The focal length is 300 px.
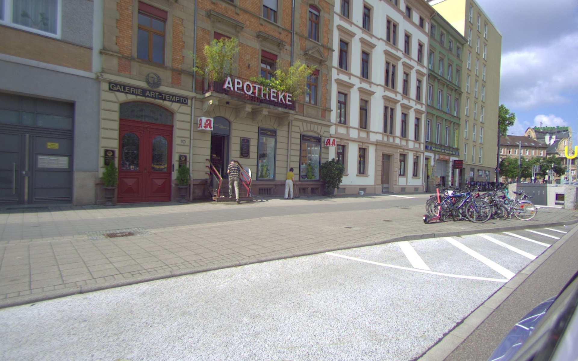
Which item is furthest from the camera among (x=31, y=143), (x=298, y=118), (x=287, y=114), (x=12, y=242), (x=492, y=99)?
(x=492, y=99)

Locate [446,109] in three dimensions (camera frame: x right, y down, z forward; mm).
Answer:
(17283, -6981, 31919)

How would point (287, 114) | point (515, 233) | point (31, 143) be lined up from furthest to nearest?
point (287, 114) > point (31, 143) > point (515, 233)

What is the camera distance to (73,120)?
35.7 ft

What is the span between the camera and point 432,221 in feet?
29.5

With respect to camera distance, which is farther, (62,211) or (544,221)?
(544,221)

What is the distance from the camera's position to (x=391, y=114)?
24524mm

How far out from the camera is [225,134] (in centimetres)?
1465

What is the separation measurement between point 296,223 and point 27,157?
373 inches

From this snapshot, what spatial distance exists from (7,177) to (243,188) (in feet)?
28.6

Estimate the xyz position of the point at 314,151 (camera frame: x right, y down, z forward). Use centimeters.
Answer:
(186, -157, 1919)

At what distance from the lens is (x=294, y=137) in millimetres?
17251

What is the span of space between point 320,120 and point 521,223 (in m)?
11.5

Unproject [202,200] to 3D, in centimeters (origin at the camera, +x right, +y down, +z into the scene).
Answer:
(-373, 99, 1340)

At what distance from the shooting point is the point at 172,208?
34.4ft

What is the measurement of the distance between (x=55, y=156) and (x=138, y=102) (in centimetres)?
342

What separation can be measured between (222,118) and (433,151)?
23835 millimetres

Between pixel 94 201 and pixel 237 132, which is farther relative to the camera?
pixel 237 132

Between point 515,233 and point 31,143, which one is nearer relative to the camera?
point 515,233

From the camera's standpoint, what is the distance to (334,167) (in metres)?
17.9

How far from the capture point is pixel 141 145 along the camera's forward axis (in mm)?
12134

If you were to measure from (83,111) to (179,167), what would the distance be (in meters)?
3.89

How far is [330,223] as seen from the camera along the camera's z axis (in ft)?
27.0
